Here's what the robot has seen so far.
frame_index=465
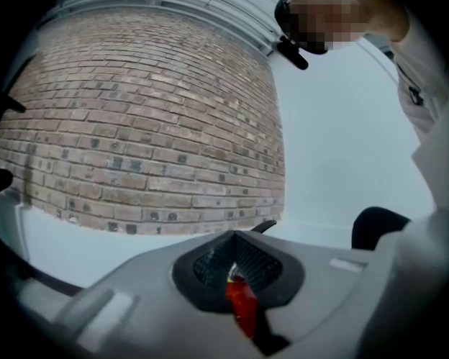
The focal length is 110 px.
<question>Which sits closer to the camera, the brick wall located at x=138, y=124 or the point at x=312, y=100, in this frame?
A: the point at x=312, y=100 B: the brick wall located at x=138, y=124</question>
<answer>B</answer>
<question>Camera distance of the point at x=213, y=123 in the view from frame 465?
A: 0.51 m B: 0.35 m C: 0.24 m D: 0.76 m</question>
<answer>A</answer>
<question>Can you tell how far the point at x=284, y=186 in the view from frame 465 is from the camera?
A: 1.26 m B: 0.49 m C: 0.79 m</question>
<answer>C</answer>
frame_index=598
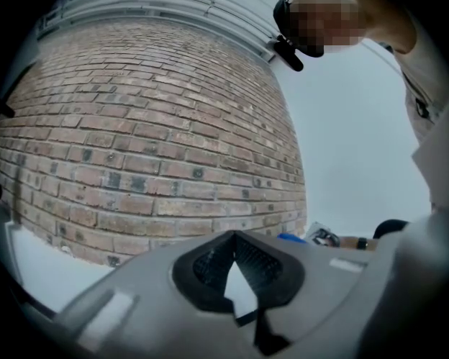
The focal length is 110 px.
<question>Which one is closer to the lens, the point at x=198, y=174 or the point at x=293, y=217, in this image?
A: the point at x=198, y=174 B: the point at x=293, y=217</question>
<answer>A</answer>
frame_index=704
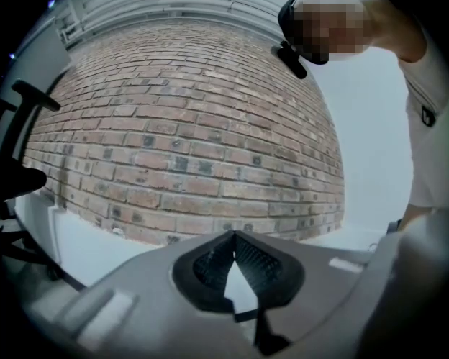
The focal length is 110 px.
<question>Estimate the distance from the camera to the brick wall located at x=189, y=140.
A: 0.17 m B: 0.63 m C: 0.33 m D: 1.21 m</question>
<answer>C</answer>
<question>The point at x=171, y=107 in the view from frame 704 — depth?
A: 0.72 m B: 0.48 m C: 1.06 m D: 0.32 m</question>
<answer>D</answer>
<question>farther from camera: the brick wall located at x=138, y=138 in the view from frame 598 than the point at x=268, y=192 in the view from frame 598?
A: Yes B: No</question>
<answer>B</answer>
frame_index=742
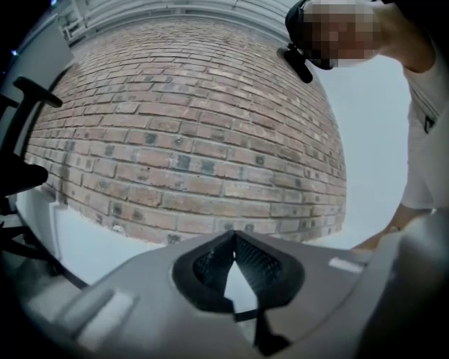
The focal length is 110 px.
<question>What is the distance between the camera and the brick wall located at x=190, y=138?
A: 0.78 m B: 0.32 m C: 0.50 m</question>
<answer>B</answer>
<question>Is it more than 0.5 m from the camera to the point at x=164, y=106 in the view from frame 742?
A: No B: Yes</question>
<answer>A</answer>
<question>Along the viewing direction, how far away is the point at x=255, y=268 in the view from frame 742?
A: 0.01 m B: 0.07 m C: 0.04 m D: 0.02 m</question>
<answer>B</answer>
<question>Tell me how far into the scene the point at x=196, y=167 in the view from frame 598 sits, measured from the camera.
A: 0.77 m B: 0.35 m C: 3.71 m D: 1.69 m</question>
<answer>B</answer>
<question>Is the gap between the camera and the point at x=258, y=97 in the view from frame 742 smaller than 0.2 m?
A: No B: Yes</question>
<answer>A</answer>
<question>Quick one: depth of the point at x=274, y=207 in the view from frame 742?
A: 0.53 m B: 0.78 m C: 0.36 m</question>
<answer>C</answer>
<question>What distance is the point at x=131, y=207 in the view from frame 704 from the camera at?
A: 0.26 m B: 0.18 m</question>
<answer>A</answer>
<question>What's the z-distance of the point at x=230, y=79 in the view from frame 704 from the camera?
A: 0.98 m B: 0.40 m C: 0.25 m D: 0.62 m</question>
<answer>B</answer>
